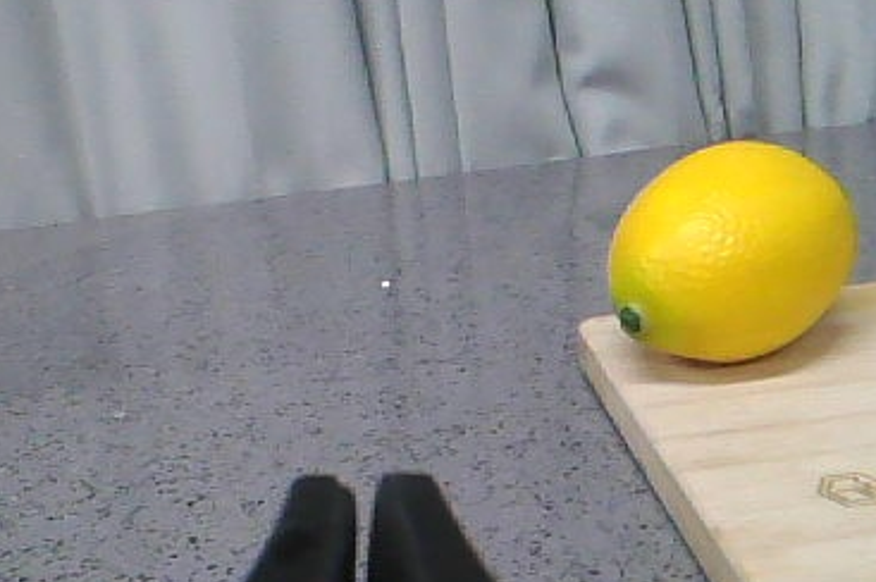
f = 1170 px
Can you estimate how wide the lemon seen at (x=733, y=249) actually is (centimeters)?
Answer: roughly 7.7 centimeters
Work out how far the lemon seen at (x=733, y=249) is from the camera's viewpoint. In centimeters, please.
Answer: roughly 35.2 centimeters
